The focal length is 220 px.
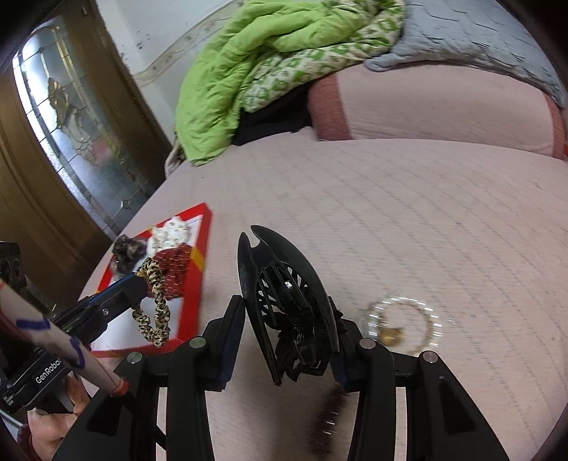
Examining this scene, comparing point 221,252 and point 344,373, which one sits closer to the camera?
point 344,373

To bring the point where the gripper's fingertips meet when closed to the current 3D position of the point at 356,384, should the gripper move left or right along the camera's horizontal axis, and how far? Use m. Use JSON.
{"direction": "right", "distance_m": 0.027}

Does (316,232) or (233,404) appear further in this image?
(316,232)

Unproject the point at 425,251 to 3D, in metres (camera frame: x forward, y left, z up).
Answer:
(0.200, -0.159, -0.008)

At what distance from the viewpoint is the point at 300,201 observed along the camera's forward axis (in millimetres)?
336

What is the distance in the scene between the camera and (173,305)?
0.845 ft

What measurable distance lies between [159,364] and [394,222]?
269 millimetres

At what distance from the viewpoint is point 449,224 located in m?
0.208

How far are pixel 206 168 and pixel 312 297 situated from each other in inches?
23.00

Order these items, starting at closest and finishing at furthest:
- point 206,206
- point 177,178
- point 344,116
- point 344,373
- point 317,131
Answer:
1. point 344,373
2. point 206,206
3. point 344,116
4. point 317,131
5. point 177,178

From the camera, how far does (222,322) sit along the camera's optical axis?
0.092 metres

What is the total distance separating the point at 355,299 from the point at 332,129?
448 mm

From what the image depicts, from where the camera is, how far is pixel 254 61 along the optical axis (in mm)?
485

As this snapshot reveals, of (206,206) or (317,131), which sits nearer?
(206,206)

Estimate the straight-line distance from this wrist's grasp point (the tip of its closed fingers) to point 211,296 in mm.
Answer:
160

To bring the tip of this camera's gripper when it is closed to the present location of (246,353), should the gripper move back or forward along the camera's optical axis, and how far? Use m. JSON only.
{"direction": "forward", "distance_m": 0.065}

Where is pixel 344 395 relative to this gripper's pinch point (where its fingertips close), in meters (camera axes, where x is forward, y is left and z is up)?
(0.010, -0.051, -0.085)

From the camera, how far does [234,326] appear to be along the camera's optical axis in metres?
0.094

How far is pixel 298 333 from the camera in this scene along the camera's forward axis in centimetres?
10.8

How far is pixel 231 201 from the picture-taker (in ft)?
1.340

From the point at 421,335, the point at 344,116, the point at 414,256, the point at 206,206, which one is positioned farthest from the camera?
the point at 344,116

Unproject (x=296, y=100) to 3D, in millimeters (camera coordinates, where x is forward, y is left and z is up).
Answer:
(502, -46, 395)

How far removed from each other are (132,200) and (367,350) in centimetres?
115.4

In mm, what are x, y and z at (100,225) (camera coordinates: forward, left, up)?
(750, 824, 89)

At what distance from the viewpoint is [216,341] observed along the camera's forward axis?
0.080 metres

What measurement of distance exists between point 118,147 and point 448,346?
1264 millimetres

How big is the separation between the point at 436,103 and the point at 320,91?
0.288 metres
